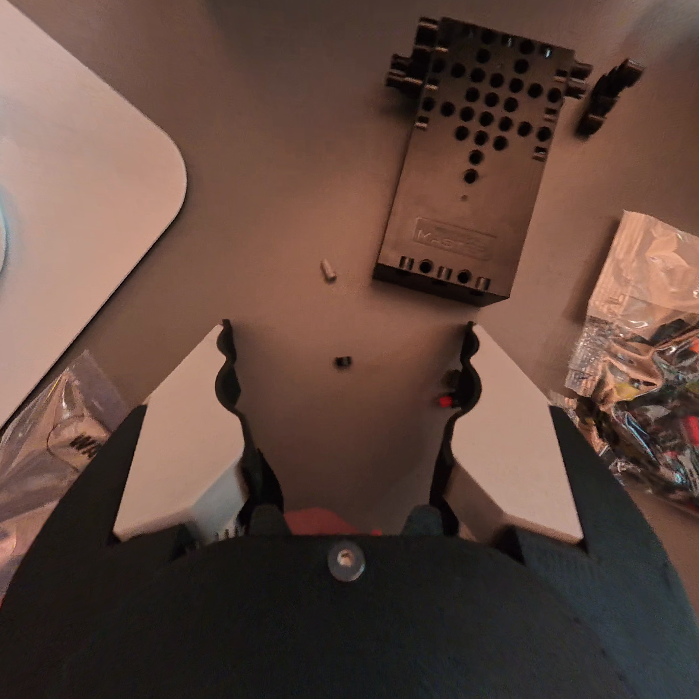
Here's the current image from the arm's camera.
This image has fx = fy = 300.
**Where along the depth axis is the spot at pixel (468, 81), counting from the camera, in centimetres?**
Roughly 12.3 centimetres from the viewpoint.

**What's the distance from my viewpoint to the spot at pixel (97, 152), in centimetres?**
That's 14.4 centimetres.

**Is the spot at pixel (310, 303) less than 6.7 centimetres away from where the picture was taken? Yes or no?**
No.

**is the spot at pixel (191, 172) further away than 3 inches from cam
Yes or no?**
Yes.

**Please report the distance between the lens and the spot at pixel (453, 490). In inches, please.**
About 2.7 inches.

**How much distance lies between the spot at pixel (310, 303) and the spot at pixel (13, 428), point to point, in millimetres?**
Close to 160 millimetres.

